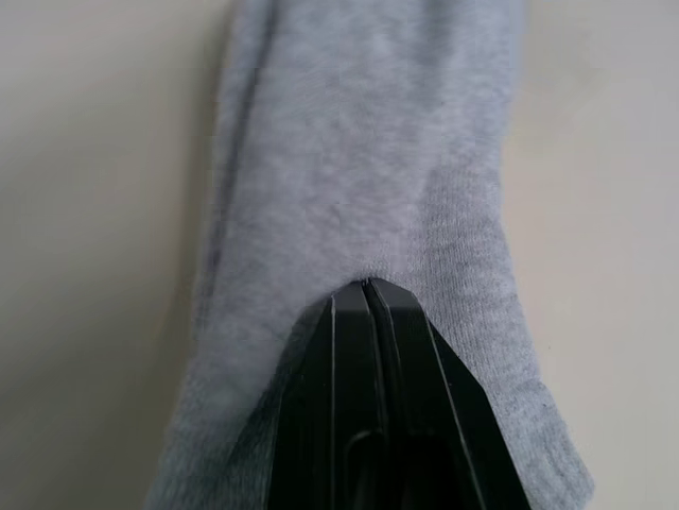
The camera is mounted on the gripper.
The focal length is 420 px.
How far does the camera sit from the point at [244, 323]? -> 3.0 in.
What is the depth value of the point at [493, 333]? -> 3.7 in.
Is the point at [208, 302] nearer than 1.4 in to the camera or not? Write 1 for yes and 0 for no. -> 0
Can you measure the point at [493, 333] to the point at [292, 257]? -> 1.9 in.
Now find how far the point at [244, 323] is from the point at [380, 273]. -> 1.4 in.
What's the distance to the point at [292, 257] from the camera position? -> 3.2 in.
Please report the distance between the lens and the point at [380, 273]. -> 3.8 in.
